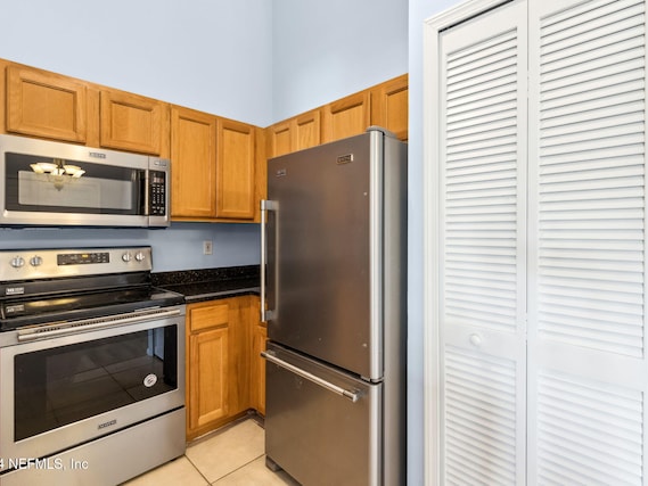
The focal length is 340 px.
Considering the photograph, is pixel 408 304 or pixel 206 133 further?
pixel 206 133

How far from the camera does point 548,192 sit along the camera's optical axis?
3.32ft

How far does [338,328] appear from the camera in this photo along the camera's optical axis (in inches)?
59.1

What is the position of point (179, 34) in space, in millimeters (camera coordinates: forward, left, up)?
(2488, 1056, 1525)

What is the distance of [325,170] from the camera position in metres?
1.54

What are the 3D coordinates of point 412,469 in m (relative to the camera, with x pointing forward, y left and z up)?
(1.42, -0.37, -0.95)

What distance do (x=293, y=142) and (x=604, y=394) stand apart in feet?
7.12

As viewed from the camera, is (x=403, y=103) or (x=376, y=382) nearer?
(x=376, y=382)

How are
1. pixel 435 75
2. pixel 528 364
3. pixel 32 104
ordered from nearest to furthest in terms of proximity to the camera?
pixel 528 364 → pixel 435 75 → pixel 32 104

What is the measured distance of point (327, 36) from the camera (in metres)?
2.46

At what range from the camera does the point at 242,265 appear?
2919mm

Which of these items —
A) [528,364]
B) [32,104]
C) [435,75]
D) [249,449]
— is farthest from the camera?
[249,449]

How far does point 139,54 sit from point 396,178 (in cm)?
205

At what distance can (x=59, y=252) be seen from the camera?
79.0 inches

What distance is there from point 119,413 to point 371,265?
153 centimetres

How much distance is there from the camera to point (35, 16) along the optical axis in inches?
76.8

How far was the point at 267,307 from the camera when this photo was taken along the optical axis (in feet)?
6.24

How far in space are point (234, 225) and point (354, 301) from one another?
174cm

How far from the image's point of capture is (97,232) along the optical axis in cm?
218

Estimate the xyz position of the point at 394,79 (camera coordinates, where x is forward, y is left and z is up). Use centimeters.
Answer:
(185, -39, 90)

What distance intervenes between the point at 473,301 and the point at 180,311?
61.7 inches

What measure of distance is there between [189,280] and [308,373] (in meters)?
1.41

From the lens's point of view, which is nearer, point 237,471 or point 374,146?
point 374,146
